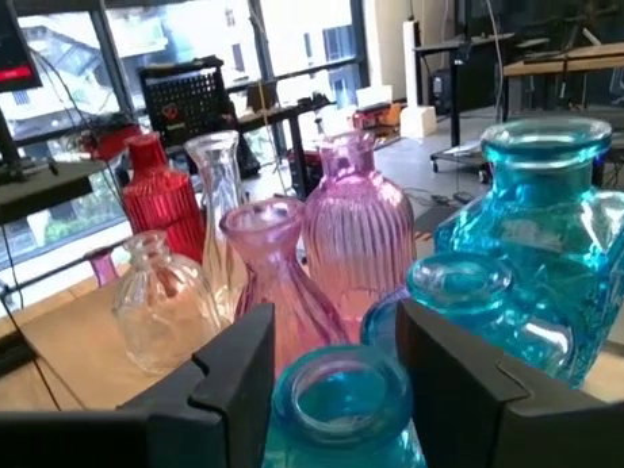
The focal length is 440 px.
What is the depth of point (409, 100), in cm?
488.2
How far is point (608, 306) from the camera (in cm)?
16.6
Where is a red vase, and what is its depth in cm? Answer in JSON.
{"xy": [159, 198], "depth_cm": 36.1}
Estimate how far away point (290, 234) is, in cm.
18.5
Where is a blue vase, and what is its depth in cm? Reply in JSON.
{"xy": [562, 227], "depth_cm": 16.5}
